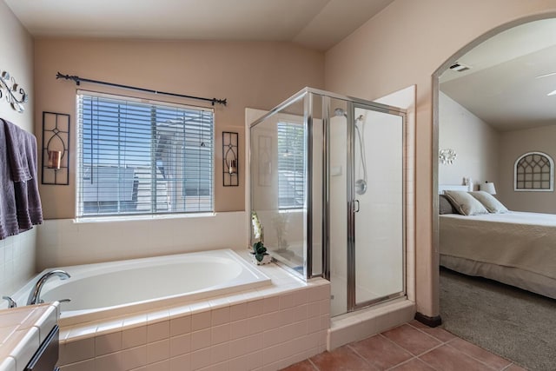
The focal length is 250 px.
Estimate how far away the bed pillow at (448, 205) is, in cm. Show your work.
Edge pixels: (442, 194), (442, 214)
True size ≈ 30.1 cm
Apparent size = 214 - 194 = 20 px
Depth = focal length × true size / apparent size = 250 × 30.1 / 20 = 376.2 cm
